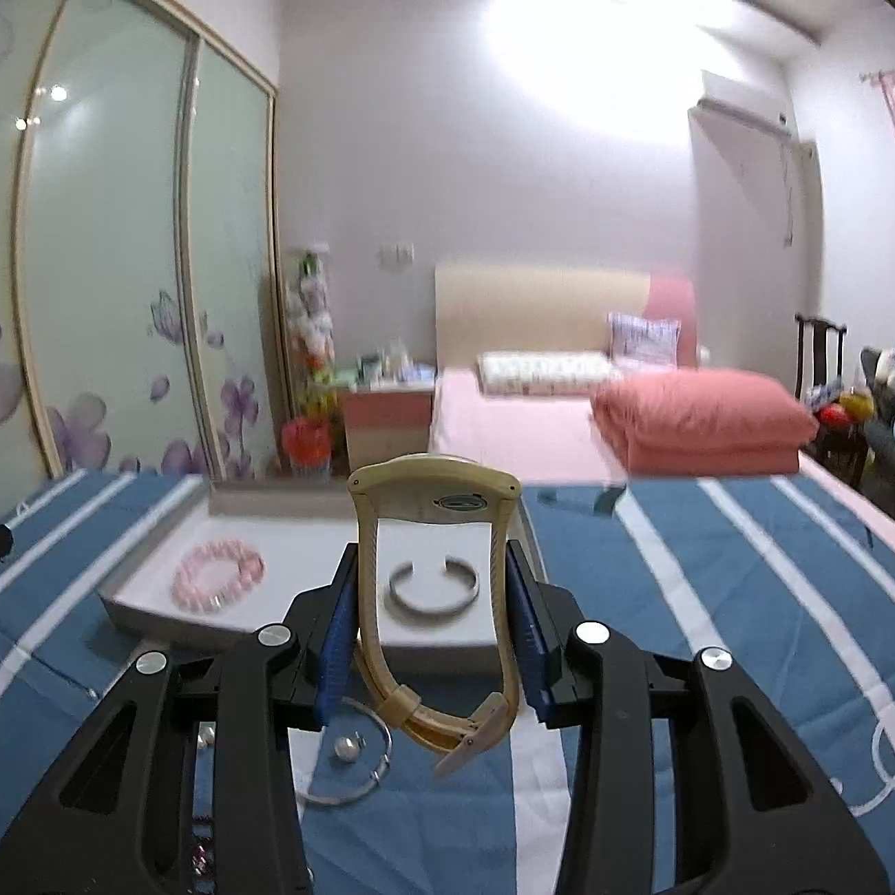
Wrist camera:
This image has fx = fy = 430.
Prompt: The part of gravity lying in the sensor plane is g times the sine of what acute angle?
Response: 69°.

